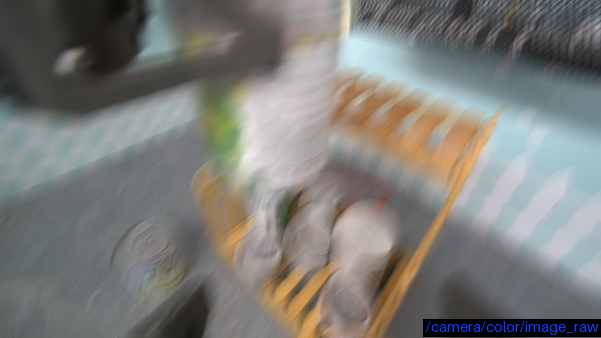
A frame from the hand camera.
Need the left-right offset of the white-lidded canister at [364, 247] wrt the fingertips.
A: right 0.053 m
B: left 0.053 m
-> A: right 0.053 m
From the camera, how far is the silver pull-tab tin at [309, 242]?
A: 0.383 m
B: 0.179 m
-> A: 0.383 m
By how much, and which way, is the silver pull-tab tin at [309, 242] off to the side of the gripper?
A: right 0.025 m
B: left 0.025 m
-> B: left 0.025 m
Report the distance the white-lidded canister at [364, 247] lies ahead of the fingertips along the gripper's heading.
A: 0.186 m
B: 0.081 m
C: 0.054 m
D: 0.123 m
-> A: 0.186 m
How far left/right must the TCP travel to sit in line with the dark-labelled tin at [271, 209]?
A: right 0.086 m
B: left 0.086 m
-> B: left 0.086 m
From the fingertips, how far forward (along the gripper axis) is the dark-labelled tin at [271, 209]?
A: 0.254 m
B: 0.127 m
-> A: 0.254 m
